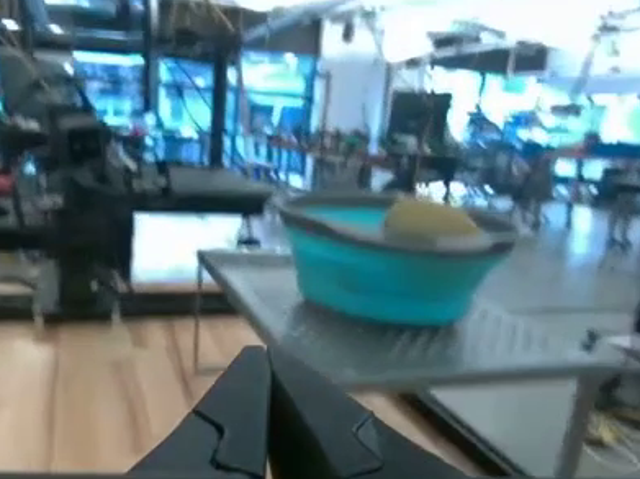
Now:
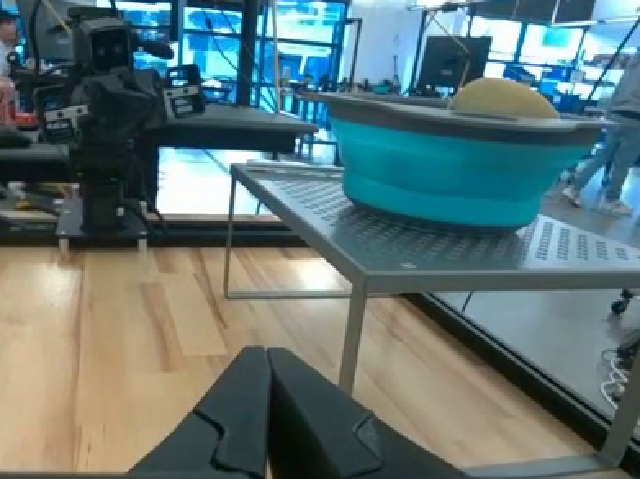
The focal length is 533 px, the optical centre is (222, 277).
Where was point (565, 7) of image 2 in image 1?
[520, 62]
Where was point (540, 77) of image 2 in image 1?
[503, 126]
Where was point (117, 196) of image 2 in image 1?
[90, 273]
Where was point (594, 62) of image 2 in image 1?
[552, 112]
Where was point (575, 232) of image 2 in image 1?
[507, 321]
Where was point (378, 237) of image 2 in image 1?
[327, 334]
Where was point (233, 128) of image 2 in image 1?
[203, 197]
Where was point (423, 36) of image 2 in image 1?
[389, 90]
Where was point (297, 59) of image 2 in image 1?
[270, 109]
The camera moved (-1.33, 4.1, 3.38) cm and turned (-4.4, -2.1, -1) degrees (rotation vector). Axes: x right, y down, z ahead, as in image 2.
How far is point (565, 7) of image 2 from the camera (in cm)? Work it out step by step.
Match in image 1: (520, 62)
Lens distortion: small
With the camera's turn undone = (520, 62) rotated by (4.4, 2.1, 1) degrees = (562, 13)
Shift in y = 13 - 7 = 6 px, too small to triangulate
Estimated depth ≈ 426.0 cm
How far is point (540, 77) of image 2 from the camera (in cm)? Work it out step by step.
Match in image 1: (503, 126)
Lens distortion: small
With the camera's turn undone = (503, 126) rotated by (4.4, 2.1, 1) degrees = (539, 82)
Shift in y = 82 - 77 = 5 px, too small to triangulate
Estimated depth ≈ 442.8 cm
